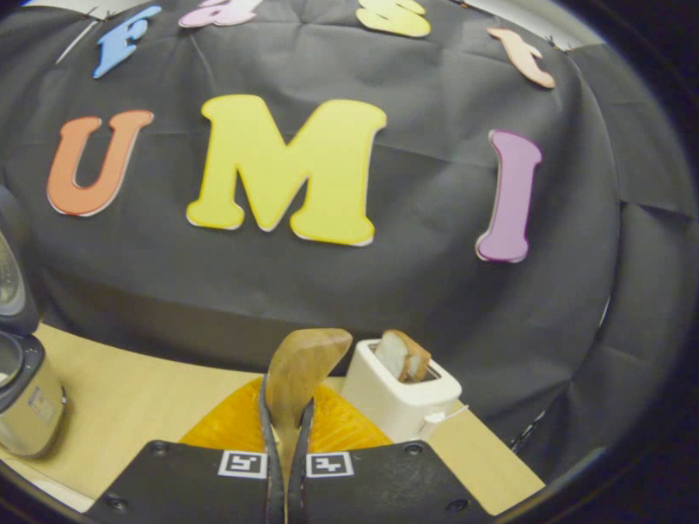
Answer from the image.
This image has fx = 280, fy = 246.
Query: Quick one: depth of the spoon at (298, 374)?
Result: ~0.102 meters.
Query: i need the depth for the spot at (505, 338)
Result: ~0.578 meters.
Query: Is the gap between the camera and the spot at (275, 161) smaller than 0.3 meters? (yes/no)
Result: No.
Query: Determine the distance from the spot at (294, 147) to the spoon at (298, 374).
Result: ~0.488 meters.
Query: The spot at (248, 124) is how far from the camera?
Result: ~0.472 meters.
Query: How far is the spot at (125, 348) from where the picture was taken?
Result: ~0.480 meters.
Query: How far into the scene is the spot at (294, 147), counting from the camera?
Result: ~0.485 meters.
